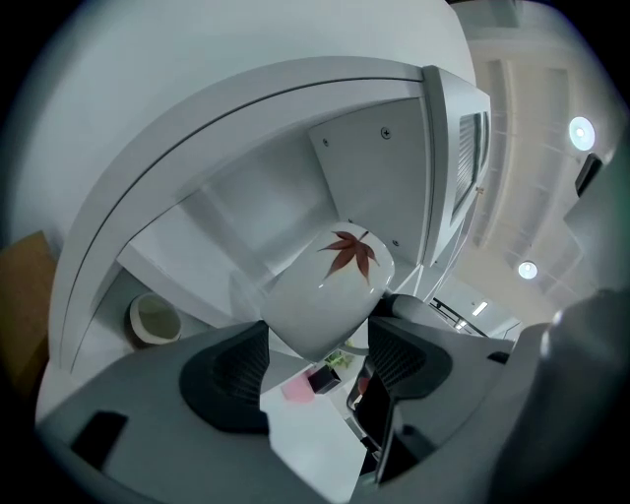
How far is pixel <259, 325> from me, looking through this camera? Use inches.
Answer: 3.0in
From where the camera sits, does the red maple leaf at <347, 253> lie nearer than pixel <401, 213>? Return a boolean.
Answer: true
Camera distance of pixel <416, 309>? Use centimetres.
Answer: 8.9cm
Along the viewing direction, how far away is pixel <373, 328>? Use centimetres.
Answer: 7.9cm
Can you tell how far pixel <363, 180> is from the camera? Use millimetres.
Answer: 227mm
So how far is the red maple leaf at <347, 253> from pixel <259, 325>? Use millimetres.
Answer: 70mm
